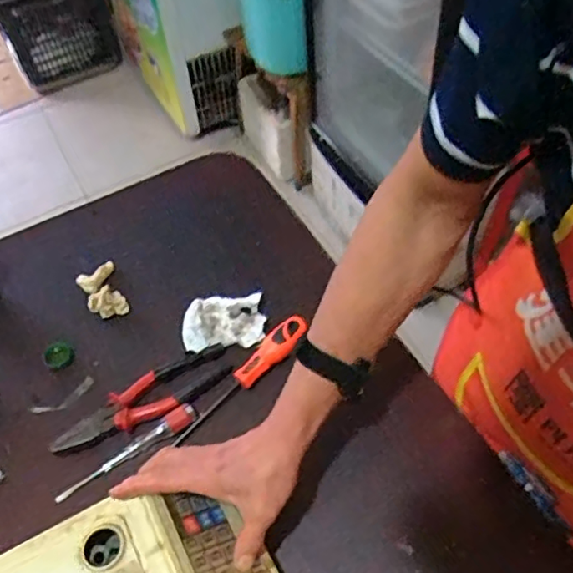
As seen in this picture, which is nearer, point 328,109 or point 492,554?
point 492,554

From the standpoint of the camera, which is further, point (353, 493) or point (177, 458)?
point (353, 493)

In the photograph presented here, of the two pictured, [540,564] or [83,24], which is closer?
[540,564]

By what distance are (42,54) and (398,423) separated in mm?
2169

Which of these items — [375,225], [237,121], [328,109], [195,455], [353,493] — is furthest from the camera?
[237,121]

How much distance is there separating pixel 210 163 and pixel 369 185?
0.735m

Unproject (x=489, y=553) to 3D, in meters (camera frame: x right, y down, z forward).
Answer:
(0.194, 0.255, 0.544)

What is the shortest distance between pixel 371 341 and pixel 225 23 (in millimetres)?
1762

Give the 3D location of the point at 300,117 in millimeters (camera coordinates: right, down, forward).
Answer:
(40, -492, 1656)

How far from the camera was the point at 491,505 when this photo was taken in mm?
575

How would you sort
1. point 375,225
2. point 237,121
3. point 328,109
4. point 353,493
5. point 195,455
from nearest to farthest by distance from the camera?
point 375,225
point 195,455
point 353,493
point 328,109
point 237,121

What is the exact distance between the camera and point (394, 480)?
0.596 meters

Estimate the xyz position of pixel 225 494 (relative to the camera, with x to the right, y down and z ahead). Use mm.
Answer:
(-53, 183, 500)

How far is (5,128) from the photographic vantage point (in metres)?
2.215

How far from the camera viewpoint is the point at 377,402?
645 millimetres

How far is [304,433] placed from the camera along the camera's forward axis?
0.496 m

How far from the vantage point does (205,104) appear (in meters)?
1.956

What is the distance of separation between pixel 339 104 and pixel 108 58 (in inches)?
51.80

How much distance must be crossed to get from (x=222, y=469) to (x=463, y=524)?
252 millimetres

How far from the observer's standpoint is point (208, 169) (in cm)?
93.8

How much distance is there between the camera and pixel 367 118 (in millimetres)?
1458

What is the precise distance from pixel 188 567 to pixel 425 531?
0.233 meters

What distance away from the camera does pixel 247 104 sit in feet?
6.456
